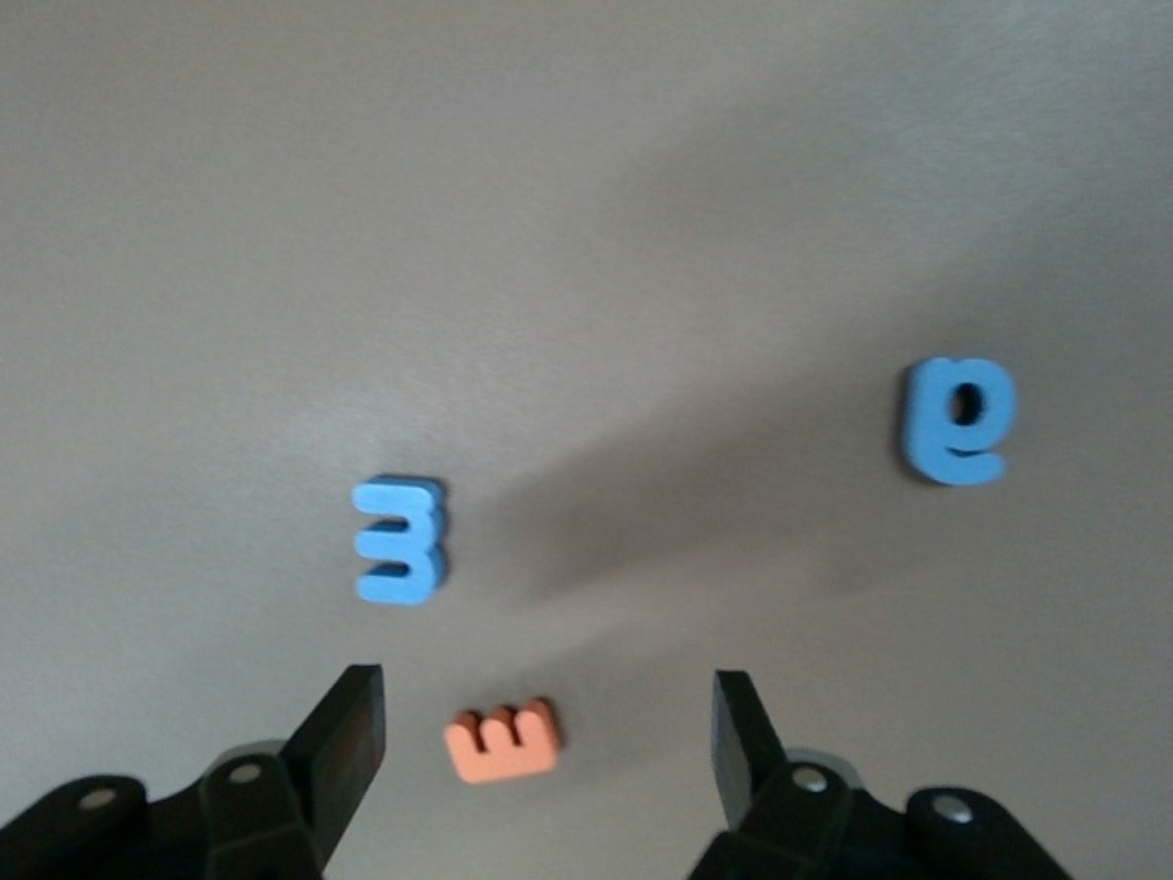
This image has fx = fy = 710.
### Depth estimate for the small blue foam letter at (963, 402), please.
18.9 centimetres.

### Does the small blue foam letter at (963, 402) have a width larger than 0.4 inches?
Yes.

